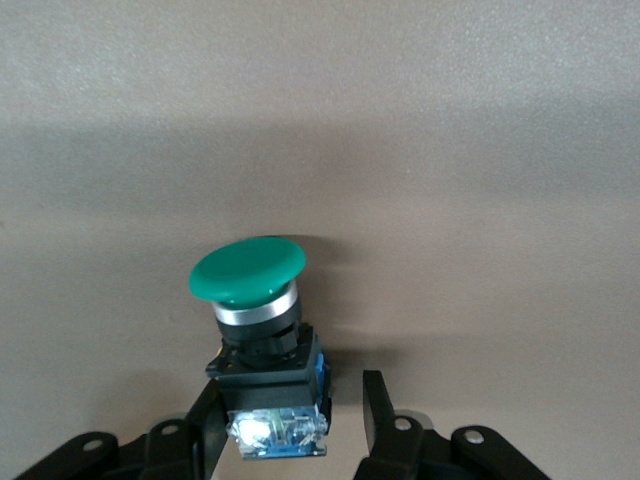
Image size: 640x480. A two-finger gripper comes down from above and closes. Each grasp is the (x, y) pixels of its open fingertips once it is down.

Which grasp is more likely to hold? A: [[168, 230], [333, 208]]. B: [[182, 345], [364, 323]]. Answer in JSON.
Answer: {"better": "B", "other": "slips"}

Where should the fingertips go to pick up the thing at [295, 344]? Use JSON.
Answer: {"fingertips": [[199, 343], [350, 330]]}

